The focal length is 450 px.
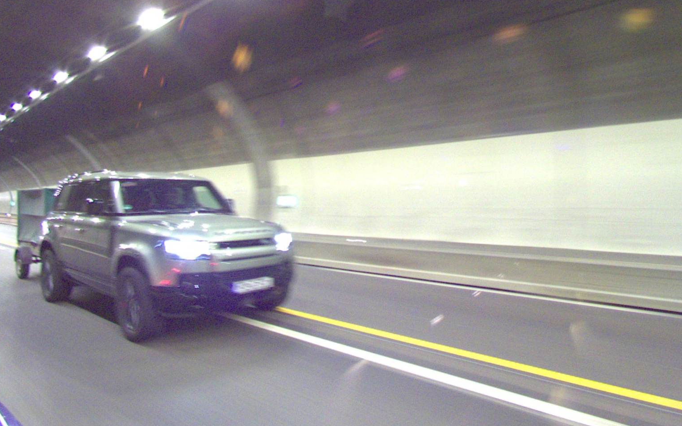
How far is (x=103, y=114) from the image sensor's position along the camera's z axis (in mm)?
24859

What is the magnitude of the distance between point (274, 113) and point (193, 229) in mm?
11100

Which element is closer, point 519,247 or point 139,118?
point 519,247

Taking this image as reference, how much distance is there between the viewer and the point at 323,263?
9.60 meters

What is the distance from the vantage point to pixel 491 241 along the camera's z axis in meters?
12.5

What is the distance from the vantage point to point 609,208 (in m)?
10.6

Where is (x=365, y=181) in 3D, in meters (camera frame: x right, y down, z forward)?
(0.89, -1.10, 15.79)

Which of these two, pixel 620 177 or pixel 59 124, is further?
pixel 59 124

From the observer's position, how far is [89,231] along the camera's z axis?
232 inches

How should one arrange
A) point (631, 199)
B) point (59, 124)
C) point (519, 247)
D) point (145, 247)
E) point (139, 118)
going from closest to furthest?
point (145, 247)
point (631, 199)
point (519, 247)
point (139, 118)
point (59, 124)

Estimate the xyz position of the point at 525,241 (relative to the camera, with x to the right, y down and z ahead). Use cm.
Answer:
(493, 74, 1180)

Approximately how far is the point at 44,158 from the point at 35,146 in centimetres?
184

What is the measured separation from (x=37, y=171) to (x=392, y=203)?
4150 cm

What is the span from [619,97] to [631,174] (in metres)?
1.76

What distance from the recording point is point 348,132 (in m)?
15.5

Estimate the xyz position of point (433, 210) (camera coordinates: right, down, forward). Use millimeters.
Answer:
(2920, -77, 13931)

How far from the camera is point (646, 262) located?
9584mm

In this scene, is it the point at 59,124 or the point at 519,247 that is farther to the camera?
the point at 59,124

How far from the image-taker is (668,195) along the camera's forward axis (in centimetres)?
983

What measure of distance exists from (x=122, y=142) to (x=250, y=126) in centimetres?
1244

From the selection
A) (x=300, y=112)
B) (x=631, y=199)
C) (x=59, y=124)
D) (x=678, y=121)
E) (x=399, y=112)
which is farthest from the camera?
(x=59, y=124)

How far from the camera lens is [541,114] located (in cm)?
1119

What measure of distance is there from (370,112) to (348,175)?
274 cm
